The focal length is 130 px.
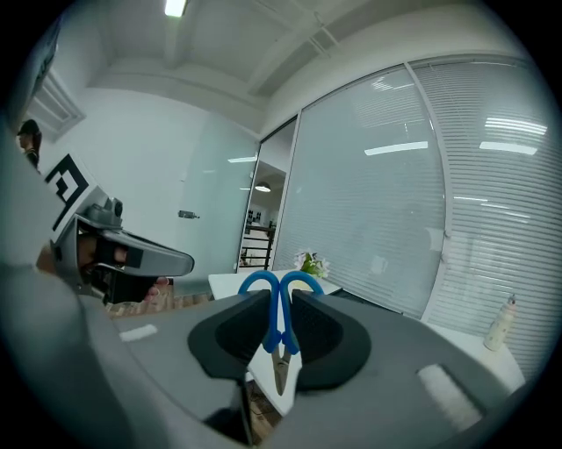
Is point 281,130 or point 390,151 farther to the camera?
point 281,130

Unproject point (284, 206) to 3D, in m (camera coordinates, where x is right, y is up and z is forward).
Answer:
(0.026, 0.162, 1.221)

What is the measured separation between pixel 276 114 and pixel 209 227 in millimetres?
1935

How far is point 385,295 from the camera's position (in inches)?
19.42

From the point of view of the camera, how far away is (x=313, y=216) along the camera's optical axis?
36.76 inches

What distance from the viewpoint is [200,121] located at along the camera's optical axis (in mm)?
1277

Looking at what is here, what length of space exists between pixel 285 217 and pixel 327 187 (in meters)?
0.45

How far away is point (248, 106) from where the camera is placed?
1.87 metres

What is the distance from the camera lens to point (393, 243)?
51.5 cm

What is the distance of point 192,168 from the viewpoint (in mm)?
1323

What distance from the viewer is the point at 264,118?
2.02 m

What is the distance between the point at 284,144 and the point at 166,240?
2.23 m

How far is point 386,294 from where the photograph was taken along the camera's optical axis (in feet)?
1.61

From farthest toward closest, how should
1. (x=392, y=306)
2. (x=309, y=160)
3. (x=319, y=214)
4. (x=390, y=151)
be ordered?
(x=309, y=160), (x=319, y=214), (x=390, y=151), (x=392, y=306)

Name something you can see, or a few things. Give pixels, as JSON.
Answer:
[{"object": "blue-handled scissors", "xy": [279, 331]}]

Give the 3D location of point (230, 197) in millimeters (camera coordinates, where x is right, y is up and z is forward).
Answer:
(-701, 364, 1750)

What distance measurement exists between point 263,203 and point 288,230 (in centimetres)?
216.4

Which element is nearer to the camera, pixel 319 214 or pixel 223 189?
pixel 319 214
